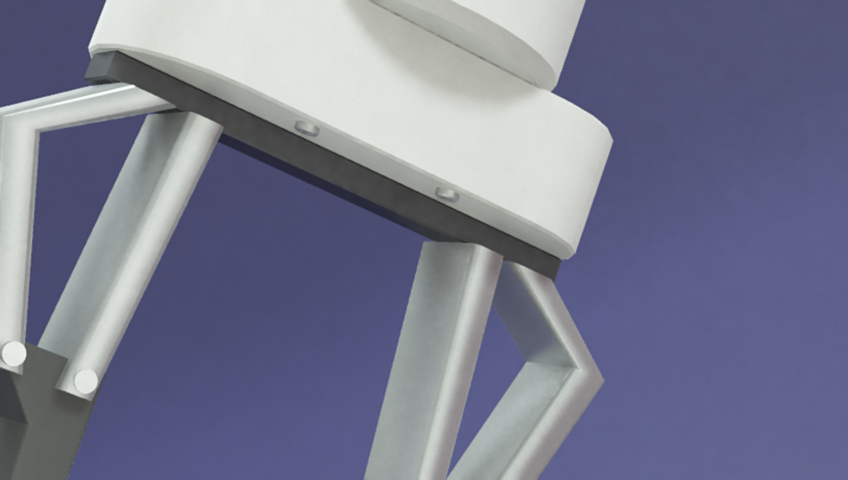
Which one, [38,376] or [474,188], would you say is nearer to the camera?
[38,376]

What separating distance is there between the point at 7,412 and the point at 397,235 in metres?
1.248

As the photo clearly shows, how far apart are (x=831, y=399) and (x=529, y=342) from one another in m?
1.158

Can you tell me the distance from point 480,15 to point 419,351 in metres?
0.077

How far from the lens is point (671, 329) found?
5.317 ft

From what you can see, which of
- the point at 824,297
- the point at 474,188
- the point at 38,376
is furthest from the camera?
the point at 824,297

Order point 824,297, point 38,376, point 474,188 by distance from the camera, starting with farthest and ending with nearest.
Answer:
point 824,297 → point 474,188 → point 38,376

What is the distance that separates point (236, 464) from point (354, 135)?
1.171 m

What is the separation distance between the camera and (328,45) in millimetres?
418

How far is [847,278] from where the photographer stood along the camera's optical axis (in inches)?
64.56

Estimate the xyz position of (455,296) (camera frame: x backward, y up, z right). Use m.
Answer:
(-0.450, -0.012, 0.006)

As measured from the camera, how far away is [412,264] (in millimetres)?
1647

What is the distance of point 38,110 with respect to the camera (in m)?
0.402

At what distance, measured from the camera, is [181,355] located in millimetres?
1612

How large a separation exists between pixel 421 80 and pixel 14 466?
108 millimetres

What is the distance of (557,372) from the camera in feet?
1.532

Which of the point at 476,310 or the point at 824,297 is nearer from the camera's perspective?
the point at 476,310

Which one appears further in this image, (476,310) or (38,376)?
(476,310)

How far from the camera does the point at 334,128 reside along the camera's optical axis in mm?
419

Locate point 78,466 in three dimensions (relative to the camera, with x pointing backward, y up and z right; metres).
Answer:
(-1.571, -0.163, -0.248)

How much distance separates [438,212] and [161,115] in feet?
0.202

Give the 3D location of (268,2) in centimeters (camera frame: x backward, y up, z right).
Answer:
(-41.2, 4.5, -2.9)

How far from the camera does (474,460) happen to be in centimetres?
46.7
